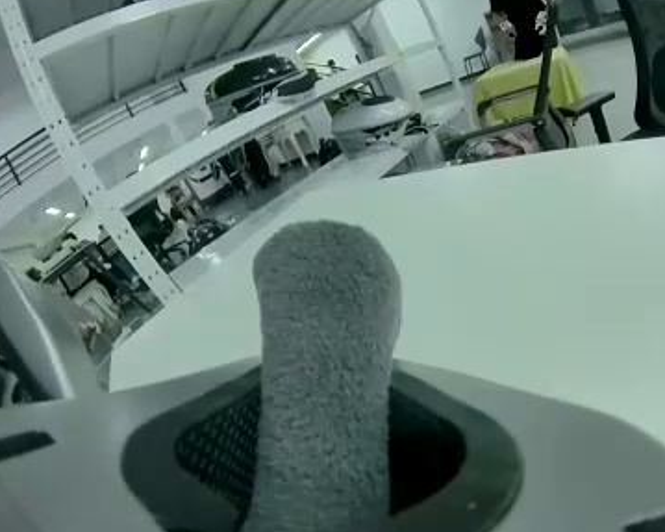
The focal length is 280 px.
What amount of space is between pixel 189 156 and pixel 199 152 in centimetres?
2.7

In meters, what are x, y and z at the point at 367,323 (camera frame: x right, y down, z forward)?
(0.009, 0.015, 0.074)

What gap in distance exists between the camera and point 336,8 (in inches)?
46.13

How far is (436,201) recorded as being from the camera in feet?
1.221

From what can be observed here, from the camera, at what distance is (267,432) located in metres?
0.070

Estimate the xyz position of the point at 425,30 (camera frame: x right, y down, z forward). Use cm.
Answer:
(178.0, -426.3, 392.6)

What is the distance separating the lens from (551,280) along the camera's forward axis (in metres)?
0.189

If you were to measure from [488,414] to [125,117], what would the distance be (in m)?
7.640

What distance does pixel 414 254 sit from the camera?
1.009ft

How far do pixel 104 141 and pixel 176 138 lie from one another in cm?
170.8

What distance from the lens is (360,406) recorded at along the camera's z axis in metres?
0.068

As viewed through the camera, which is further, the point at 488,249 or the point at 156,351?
the point at 156,351

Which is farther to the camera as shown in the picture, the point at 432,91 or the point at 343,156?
the point at 432,91

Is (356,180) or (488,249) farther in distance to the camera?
(356,180)

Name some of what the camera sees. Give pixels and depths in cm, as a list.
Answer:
- cloth [323,353]: 7.0 cm

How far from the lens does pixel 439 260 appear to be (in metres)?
0.278

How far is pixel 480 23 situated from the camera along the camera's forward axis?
341.9 centimetres

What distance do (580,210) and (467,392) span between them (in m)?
0.258
